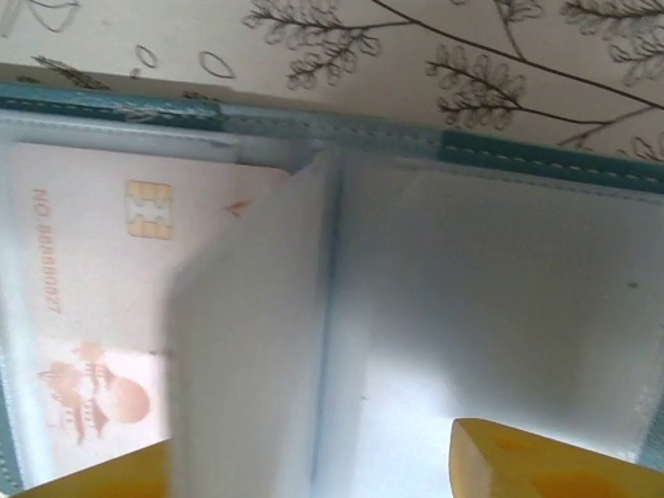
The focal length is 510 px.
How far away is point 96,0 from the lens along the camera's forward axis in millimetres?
93

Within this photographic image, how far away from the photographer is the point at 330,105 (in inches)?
3.85

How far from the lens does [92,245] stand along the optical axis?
10.4 centimetres

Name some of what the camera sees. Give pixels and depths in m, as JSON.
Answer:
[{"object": "pale credit card", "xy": [91, 288], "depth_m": 0.107}, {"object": "stitched teal card holder", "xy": [575, 151], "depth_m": 0.097}]

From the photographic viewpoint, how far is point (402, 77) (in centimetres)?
9.5

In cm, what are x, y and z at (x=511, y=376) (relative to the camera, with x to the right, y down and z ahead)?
(3.9, 2.8, 11.0)

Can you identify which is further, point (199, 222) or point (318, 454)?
point (318, 454)

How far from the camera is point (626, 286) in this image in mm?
103

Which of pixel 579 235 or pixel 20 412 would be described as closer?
pixel 579 235

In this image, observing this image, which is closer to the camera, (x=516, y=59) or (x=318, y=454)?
(x=516, y=59)

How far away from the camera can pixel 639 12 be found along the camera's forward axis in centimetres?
8.9

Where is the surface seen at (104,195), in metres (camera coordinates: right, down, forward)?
(-0.045, -0.010, 0.101)

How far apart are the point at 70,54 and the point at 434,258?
80 mm

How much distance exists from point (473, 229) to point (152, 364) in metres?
0.074

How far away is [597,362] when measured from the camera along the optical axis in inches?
4.27

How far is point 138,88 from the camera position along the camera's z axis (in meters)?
0.099

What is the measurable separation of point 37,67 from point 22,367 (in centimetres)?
6.6

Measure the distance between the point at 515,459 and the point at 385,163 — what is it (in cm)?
5.6
